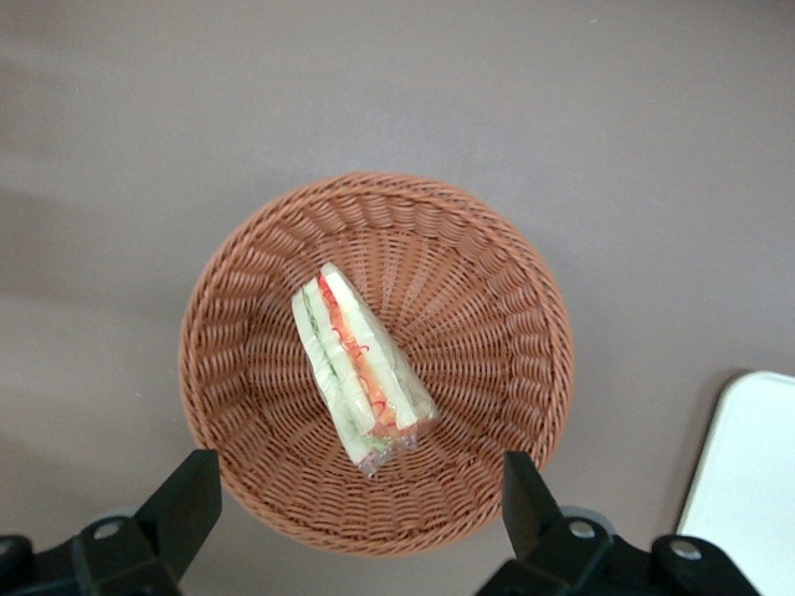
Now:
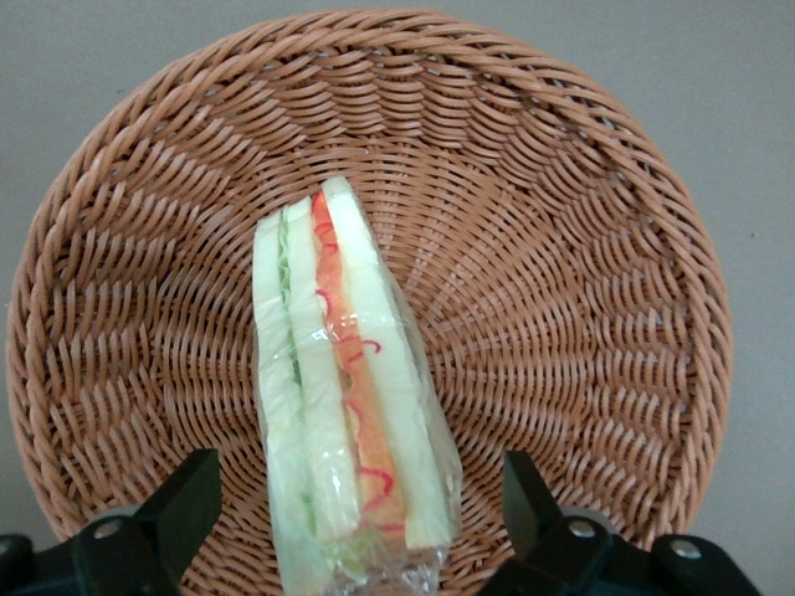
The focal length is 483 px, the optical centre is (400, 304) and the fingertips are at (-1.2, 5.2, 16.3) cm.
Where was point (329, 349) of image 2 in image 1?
[345, 355]
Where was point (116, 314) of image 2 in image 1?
[232, 340]
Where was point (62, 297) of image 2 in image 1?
[205, 335]
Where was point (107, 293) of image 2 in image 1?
[227, 330]
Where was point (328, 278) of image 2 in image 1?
[336, 320]
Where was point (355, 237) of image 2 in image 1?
[345, 295]
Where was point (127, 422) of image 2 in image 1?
[244, 399]
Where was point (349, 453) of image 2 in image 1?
[365, 398]
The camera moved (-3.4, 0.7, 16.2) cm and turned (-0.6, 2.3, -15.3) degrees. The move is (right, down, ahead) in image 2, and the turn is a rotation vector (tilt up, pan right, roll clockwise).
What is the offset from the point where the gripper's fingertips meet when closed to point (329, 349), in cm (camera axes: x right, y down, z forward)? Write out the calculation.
Same point in image 1: (345, 355)
Lens distortion: small, but the parallax is too slight for a reliable depth
Depth by eye ≈ 15.0 cm
Right of the camera = (x − centre x) × depth / focal length = (329 − 400) × 15.0 / 483 = -2.2 cm
Down from the camera = (y − centre y) × depth / focal length = (349 − 304) × 15.0 / 483 = 1.4 cm
From the fingertips = (right, down, depth) − fingertips = (-2.2, 1.4, 15.0) − (-1.2, 5.2, 16.3) = (-1.0, -3.8, -1.3) cm
Between the fingers? no
